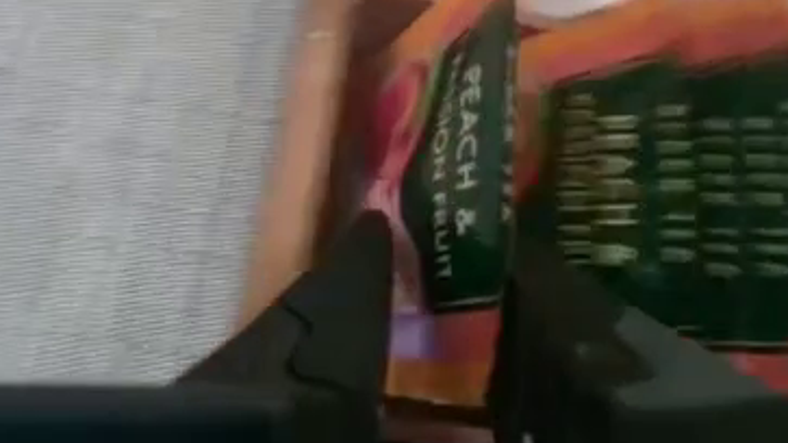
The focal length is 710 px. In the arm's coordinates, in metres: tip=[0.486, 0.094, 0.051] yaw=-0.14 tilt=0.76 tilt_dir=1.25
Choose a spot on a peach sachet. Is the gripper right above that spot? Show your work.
Peach sachet: at (456, 174)
Where the gripper would land: (430, 261)
Error right in the image ≈ -0.002 m
Error up in the image ≈ 0.006 m
Image right, in the arm's axes = (cos(yaw), sin(yaw)) = (cos(-0.14), sin(-0.14)) = (0.990, -0.140)
Image up, in the arm's axes = (-sin(yaw), cos(yaw)) = (0.140, 0.990)
Move = error right * image right + error up * image up = -0.002 * (0.990, -0.140) + 0.006 * (0.140, 0.990) = (-0.001, 0.006) m
New position = tip + move = (0.486, 0.094) + (-0.001, 0.006) = (0.485, 0.100) m
Distance to move = sqrt((-0.001)^2 + 0.006^2) = 0.006 m
Lined up (within 0.02 m)? 0.006 < 0.02, so yes
